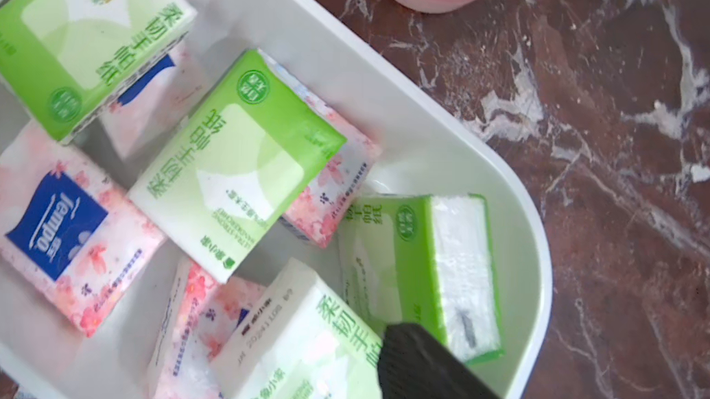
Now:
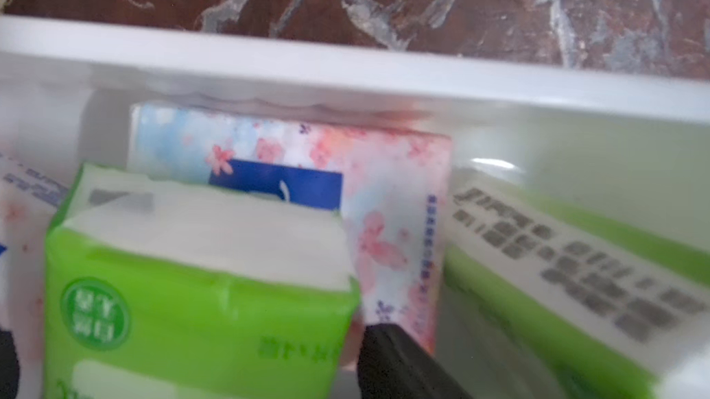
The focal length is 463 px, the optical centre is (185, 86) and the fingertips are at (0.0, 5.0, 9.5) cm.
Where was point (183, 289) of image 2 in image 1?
[292, 97]
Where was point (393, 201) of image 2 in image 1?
[349, 155]
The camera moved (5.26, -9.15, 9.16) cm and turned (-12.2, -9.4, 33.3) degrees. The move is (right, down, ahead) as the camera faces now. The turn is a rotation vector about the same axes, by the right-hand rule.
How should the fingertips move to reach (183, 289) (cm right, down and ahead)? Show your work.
In image 1: (292, 97)
Lens distortion: small
Without the rotation = (292, 97) rotated by (12.2, 9.4, -33.3) degrees = (335, -89)
Disparity in y = -89 - 289 = -378 px
Pixels from centre = -89 - 86 = -175 px
Depth = (focal length * move down - pixels from centre * move ahead) / disparity = (463 * (-9.15) - (-175) * 9.16) / (-378) = (-4236.45 - (-1603)) / (-378) = -2633.45 / (-378) = 7.0 cm
Right of the camera: about 0.0 cm
Down from the camera: about 2.9 cm
From the fingertips = (right, down, depth) - fingertips = (0.0, 2.9, 7.0) - (0.0, 5.0, 9.5) = (0.0, -2.1, -2.5) cm
Between the fingers? no
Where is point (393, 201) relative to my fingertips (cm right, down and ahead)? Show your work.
In image 1: (349, 155)
Lens distortion: small
Without the rotation = (349, 155) rotated by (12.2, 9.4, -33.3) degrees = (423, -71)
Disparity in y = -71 - 201 = -272 px
Pixels from centre = -71 - 86 = -157 px
Depth = (focal length * move down - pixels from centre * move ahead) / disparity = (463 * (-9.15) - (-157) * 9.16) / (-272) = (-4236.45 - (-1438.12)) / (-272) = -2798.33 / (-272) = 10.3 cm
Right of the camera: about 4.6 cm
Down from the camera: about 2.4 cm
From the fingertips = (right, down, depth) - fingertips = (4.6, 2.4, 10.3) - (0.0, 5.0, 9.5) = (4.6, -2.6, 0.8) cm
Between the fingers? no
